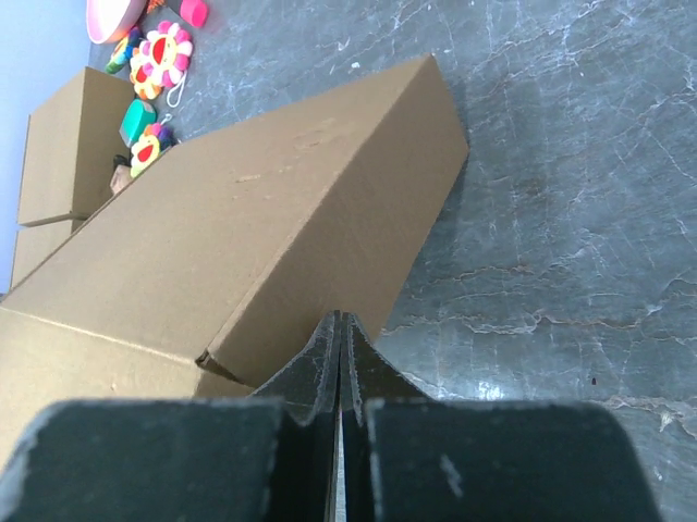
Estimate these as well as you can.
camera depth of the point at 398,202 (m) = 0.185
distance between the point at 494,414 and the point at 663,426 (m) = 0.194
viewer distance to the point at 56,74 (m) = 0.731
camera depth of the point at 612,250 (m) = 0.192
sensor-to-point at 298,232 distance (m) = 0.141
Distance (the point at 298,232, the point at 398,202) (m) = 0.060
